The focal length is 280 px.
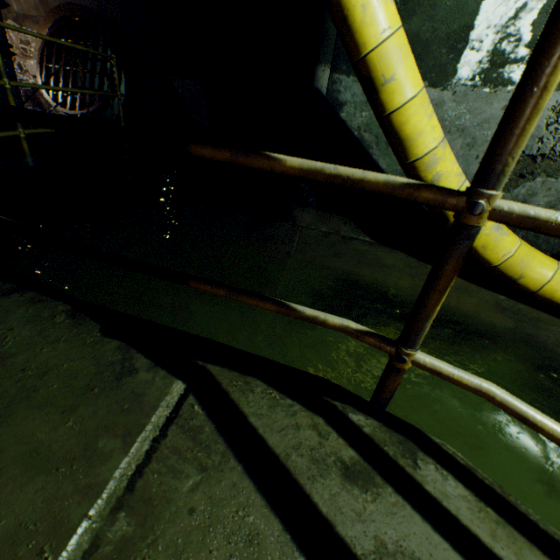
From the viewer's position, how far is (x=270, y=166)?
754 millimetres

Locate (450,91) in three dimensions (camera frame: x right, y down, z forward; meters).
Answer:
(1.80, -1.99, 2.96)

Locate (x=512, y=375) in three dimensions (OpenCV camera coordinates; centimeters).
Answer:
(203, 84, 245)

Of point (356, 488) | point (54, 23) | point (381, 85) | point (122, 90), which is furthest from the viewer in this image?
point (122, 90)

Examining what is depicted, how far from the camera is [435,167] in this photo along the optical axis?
2604 millimetres

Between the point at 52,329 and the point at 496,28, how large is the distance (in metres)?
4.16

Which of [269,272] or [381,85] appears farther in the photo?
[269,272]

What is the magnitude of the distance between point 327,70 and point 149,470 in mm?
3899

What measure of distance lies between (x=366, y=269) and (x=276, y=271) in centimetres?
114

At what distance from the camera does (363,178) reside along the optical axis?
0.70 meters

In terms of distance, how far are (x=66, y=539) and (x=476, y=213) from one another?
1.13m

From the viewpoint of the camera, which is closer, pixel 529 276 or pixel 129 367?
pixel 129 367

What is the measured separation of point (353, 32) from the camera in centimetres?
216

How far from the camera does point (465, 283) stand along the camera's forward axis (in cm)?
333

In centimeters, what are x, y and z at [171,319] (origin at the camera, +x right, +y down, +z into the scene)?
(-104, 38, 268)

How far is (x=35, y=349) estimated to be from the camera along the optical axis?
1.00 m

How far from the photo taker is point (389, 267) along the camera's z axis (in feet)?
11.7

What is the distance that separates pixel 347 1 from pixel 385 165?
5.84 feet

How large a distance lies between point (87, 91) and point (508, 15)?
505cm

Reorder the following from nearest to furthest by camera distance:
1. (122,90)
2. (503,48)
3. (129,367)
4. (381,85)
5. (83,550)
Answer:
(83,550) < (129,367) < (381,85) < (503,48) < (122,90)

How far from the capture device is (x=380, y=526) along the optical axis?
2.27 feet

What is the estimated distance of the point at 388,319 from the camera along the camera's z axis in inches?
115
